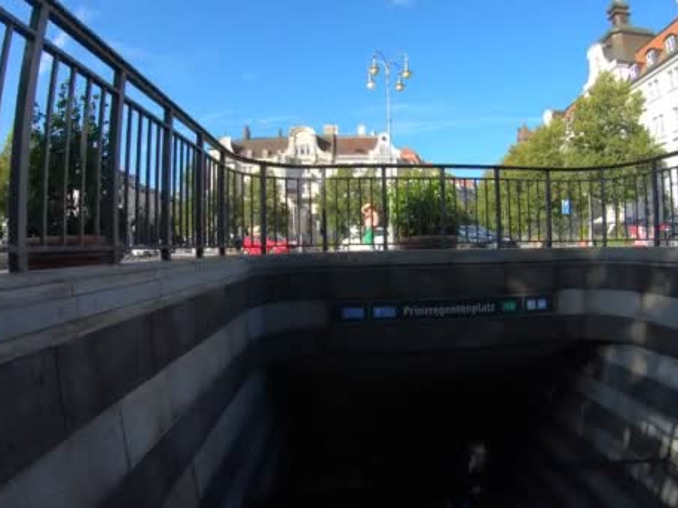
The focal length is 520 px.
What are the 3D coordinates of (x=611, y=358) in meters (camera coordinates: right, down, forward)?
(3.45, 1.33, 6.47)

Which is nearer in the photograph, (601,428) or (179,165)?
(179,165)

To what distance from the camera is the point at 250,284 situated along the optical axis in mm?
5608

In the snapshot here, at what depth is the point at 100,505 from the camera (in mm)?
2073

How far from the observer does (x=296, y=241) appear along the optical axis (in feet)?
25.0

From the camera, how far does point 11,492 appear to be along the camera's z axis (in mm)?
1596

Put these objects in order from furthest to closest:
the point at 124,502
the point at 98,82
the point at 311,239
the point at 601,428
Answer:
the point at 311,239 > the point at 601,428 > the point at 98,82 > the point at 124,502

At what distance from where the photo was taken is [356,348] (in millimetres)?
6606

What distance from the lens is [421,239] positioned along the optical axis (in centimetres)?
788

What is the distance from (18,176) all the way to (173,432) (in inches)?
60.2

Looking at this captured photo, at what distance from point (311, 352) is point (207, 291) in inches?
114

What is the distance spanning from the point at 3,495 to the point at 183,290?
1.93 m

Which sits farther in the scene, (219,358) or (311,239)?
(311,239)

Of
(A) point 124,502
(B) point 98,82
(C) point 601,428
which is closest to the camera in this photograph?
(A) point 124,502

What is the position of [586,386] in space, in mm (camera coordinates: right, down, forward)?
(3234, 1738, 6686)

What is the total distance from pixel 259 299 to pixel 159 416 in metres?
3.24

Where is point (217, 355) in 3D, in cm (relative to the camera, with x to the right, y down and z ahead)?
(-92, 78, 403)

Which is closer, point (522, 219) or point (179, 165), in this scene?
point (179, 165)

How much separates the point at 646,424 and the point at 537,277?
7.30 ft

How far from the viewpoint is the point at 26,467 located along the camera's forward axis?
168cm

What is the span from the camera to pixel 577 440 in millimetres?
6392

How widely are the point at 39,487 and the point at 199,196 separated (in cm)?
359

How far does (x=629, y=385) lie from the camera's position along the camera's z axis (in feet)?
19.6
